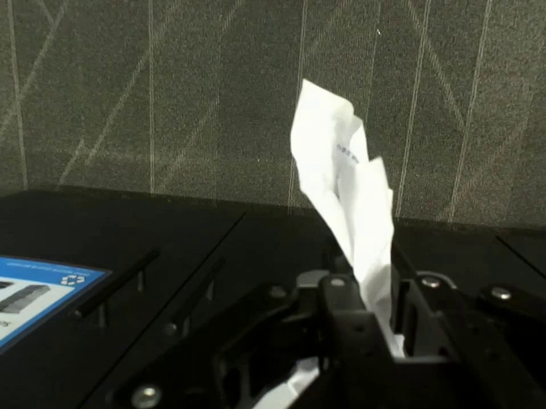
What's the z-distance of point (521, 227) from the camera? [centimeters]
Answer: 81.6 centimeters from the camera.
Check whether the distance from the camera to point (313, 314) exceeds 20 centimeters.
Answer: no
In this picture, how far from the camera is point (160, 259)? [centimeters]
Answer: 55.4 centimeters.
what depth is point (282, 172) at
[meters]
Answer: Roughly 0.871 meters from the viewpoint.
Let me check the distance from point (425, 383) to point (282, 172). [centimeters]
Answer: My estimate is 79.1 centimeters.
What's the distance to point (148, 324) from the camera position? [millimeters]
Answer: The depth is 396 millimeters.
